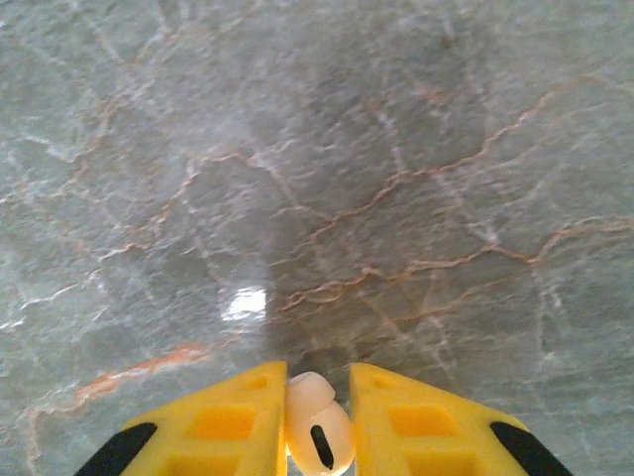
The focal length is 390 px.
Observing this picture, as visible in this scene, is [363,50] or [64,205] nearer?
[363,50]

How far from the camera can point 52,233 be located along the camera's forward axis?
3.86 inches

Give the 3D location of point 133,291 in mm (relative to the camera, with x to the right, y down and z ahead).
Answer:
(-48, 14, 99)

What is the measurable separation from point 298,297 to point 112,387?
69 millimetres

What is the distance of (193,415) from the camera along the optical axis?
2.65 inches

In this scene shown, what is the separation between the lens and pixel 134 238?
9.4 centimetres

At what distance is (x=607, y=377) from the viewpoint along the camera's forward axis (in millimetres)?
82

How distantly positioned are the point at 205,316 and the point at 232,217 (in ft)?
0.094

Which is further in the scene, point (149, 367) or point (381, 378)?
point (149, 367)

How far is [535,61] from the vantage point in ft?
0.212

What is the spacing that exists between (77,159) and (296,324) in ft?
0.210

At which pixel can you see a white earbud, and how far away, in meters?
(319, 428), 0.086 meters

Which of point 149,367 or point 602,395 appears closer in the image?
point 602,395

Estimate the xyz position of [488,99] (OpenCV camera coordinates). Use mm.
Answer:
(30, -24, 68)

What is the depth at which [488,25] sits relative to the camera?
0.064m

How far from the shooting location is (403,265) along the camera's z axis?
8.2 centimetres

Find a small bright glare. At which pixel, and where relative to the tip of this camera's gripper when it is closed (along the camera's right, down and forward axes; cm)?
[245, 302], offset (-1.9, -1.9, 0.0)

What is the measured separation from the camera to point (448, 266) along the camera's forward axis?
0.080m

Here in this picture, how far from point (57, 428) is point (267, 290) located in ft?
0.316
